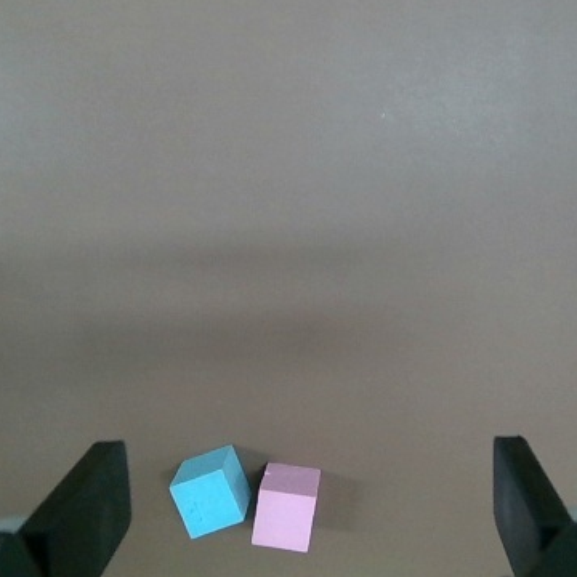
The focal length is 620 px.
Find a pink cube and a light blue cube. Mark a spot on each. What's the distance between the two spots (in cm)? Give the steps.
Pink cube: pixel (282, 523), depth ≈ 63.0 cm
Light blue cube: pixel (209, 486), depth ≈ 62.5 cm
Offset in the image plane ≈ 8.4 cm
Depth offset = 63.0 - 62.5 = 0.5 cm
Straight-line distance = √(offset in the image plane² + depth offset²) = √(8.4² + 0.5²) = 8.4 cm
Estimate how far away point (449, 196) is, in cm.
64.7
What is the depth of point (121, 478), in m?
0.146
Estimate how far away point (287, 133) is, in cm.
64.5
